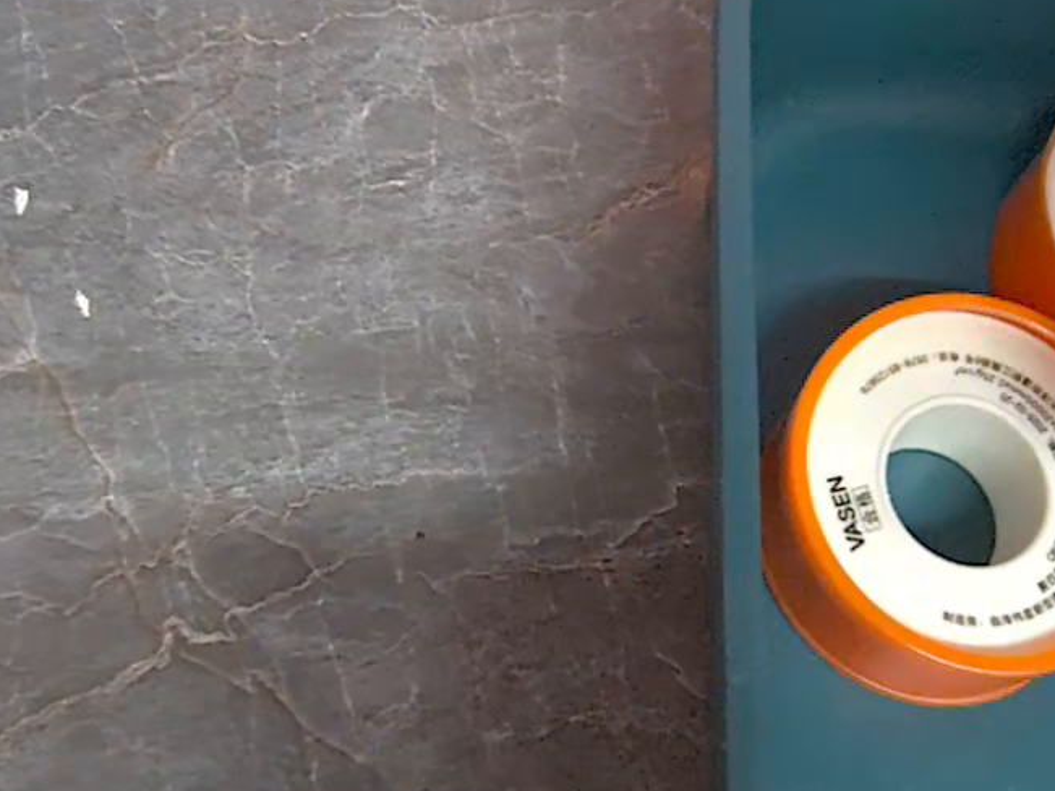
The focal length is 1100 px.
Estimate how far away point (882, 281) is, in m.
0.242
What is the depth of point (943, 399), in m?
0.208
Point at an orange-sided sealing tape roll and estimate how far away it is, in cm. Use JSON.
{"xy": [963, 376], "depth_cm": 20.9}
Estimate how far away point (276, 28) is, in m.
0.261
